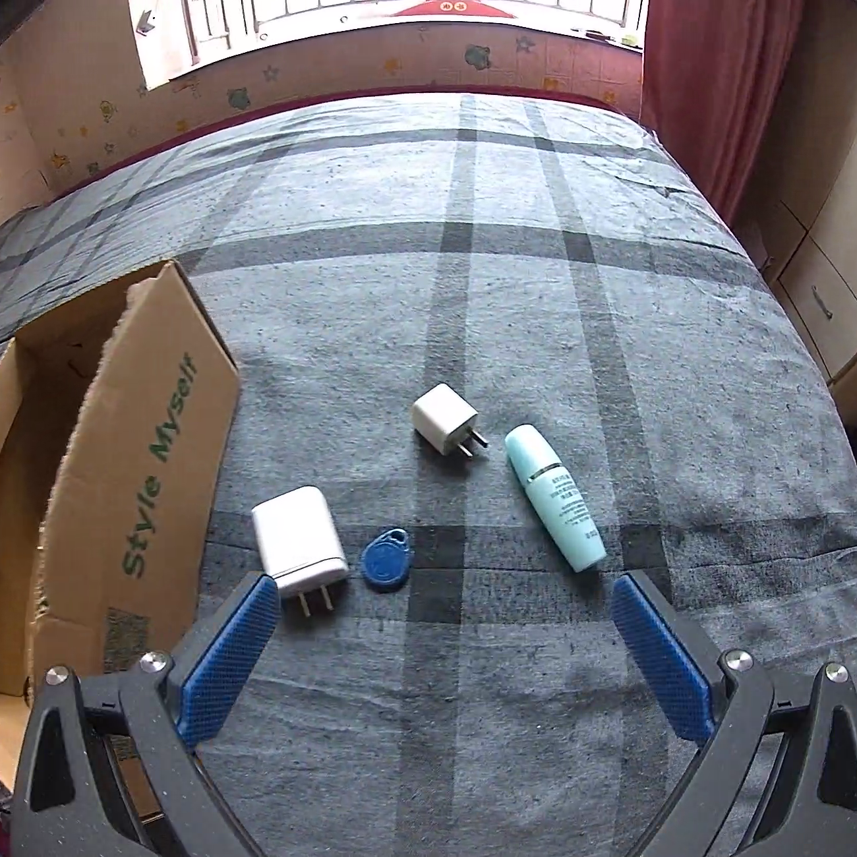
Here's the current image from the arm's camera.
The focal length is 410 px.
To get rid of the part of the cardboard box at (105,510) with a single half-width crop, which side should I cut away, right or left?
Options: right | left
left
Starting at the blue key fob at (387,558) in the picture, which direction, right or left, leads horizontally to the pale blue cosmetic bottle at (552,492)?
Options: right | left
right
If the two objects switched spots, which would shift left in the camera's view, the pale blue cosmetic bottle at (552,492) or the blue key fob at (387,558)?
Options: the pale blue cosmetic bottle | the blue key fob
the pale blue cosmetic bottle
